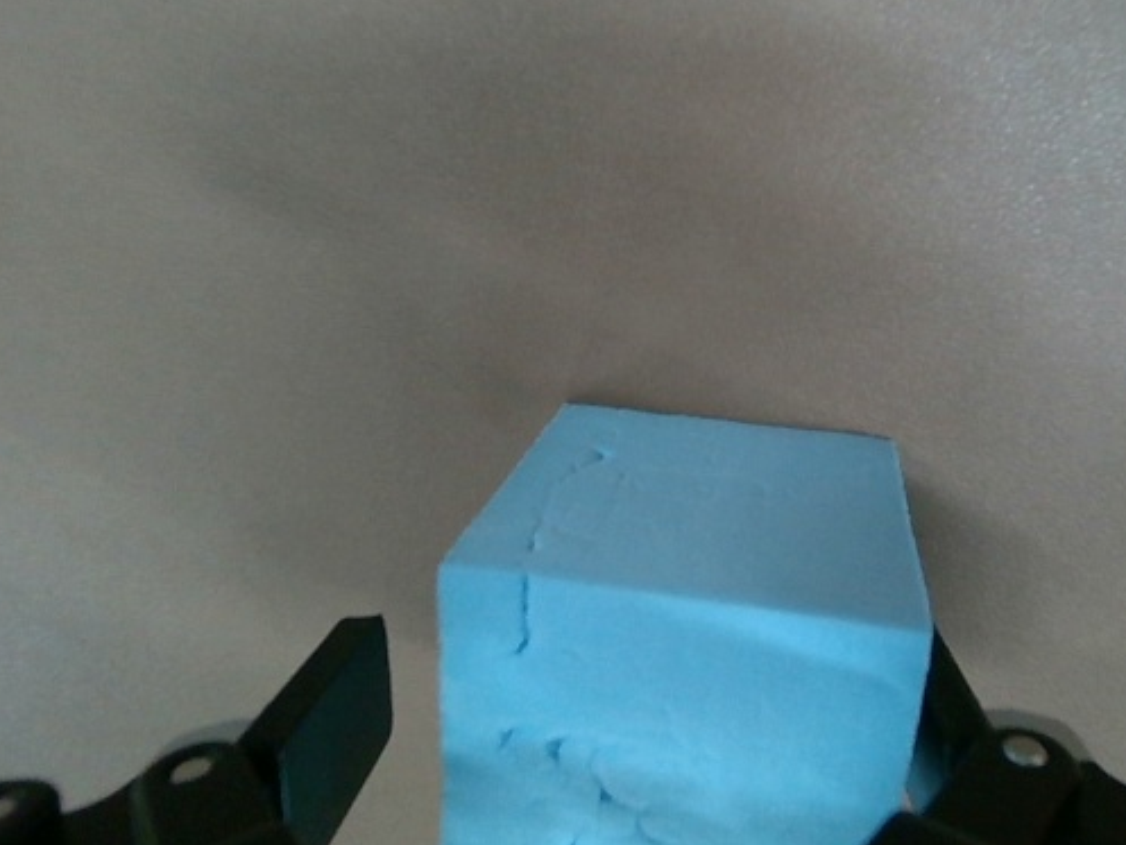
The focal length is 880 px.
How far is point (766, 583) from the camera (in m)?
0.11
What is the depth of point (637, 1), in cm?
14.2
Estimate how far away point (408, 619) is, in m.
0.18
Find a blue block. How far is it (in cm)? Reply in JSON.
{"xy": [685, 610], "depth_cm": 10.4}
